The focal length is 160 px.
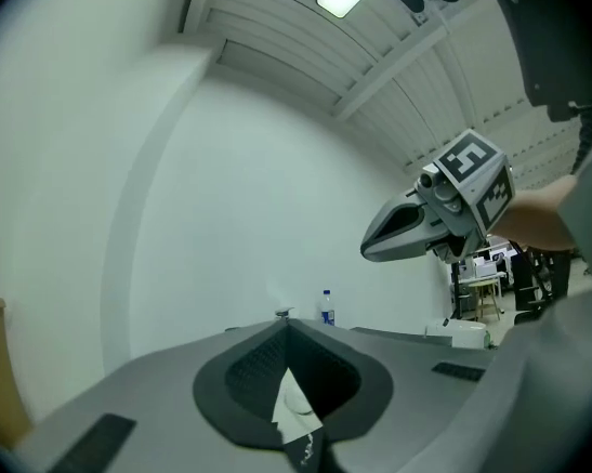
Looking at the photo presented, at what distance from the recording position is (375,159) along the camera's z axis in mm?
2083

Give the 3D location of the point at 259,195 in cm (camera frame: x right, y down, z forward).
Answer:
(-20.8, -23.5, 89.9)

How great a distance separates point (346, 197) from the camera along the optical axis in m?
1.378

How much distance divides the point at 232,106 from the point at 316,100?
53.30 inches

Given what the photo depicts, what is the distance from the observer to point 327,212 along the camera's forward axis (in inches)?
46.35

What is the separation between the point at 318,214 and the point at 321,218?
0.033 meters

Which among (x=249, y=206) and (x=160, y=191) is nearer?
(x=160, y=191)

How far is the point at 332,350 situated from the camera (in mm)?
66

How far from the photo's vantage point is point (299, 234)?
3.219ft

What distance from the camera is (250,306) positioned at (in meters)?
0.712

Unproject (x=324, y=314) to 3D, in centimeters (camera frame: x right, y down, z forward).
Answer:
(15.7, 42.9, 84.1)

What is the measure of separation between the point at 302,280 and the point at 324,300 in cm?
19.6

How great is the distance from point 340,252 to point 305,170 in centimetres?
65.9

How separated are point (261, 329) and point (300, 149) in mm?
1365

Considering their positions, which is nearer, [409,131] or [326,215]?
[326,215]

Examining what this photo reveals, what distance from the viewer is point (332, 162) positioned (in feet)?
4.679

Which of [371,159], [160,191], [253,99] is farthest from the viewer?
[371,159]

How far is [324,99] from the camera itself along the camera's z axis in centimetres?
175.4

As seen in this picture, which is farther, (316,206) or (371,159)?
(371,159)

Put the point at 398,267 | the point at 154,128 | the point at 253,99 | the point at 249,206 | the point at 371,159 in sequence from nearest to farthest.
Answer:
the point at 154,128 → the point at 249,206 → the point at 253,99 → the point at 398,267 → the point at 371,159

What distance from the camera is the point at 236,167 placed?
0.863m

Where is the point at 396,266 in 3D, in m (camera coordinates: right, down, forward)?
(1.051, 0.312, 1.546)

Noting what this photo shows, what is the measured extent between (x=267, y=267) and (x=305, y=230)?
351mm
